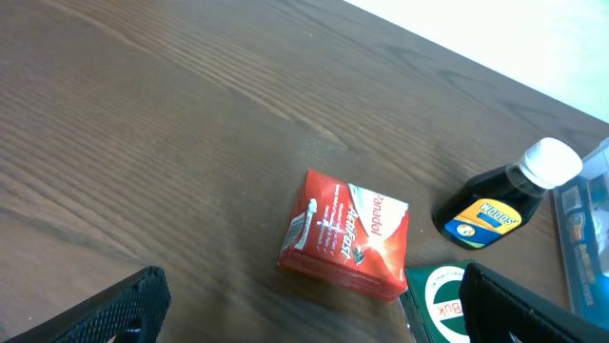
Q1. The small dark bottle right of the gripper?
A1. yep

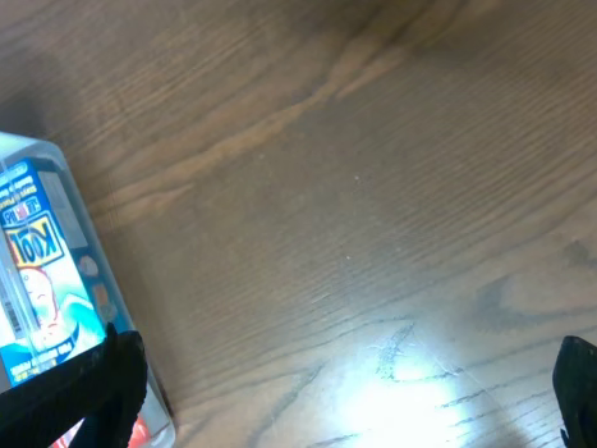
Q2. The container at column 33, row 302 right of the gripper?
A2. nope

